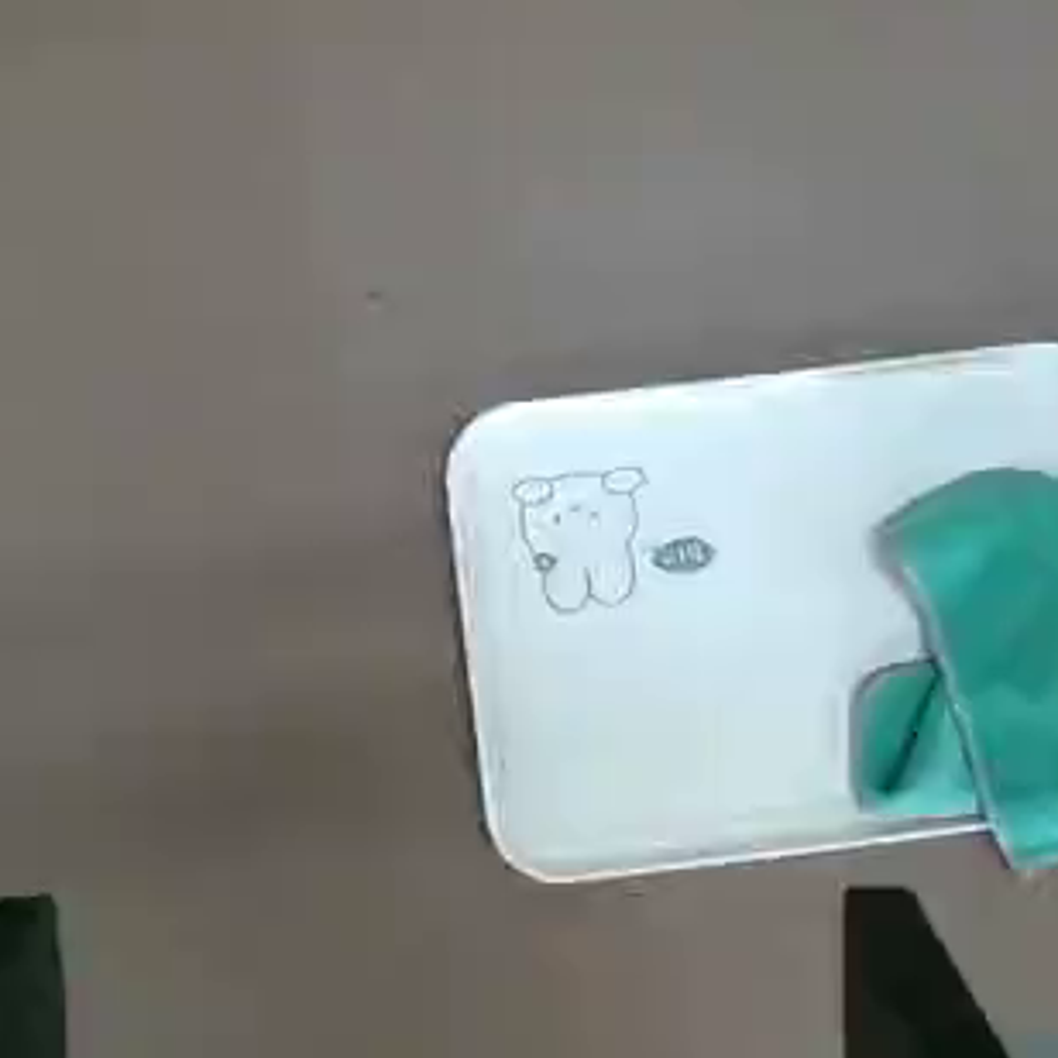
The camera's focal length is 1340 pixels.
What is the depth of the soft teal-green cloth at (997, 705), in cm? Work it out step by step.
True size ~ 17.4 cm
Endpoints: (931, 494), (1047, 865)
Size in the image = sqrt((1047 - 931)**2 + (865 - 494)**2) = 389 px
Depth = focal length * true size / size in the image = 1340 * 17.4 / 389 = 59.9 cm
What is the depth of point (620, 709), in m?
0.613
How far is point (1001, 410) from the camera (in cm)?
61.3
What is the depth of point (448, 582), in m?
0.608
